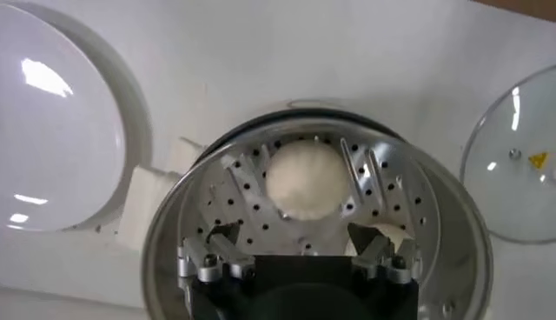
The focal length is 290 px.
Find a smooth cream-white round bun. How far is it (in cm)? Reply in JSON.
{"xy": [307, 178], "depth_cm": 24.1}
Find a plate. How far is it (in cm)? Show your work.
Location: (62, 139)
Endpoints: (62, 35), (62, 228)
Size in pixels = 228 − 35 = 193 px
Real size ≈ 28.6 cm
Distance = focal length × real size / size in pixels = 290 × 28.6 / 193 = 43.0 cm
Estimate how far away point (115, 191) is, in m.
0.45
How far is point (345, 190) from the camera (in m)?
0.26
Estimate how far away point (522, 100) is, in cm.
40.3
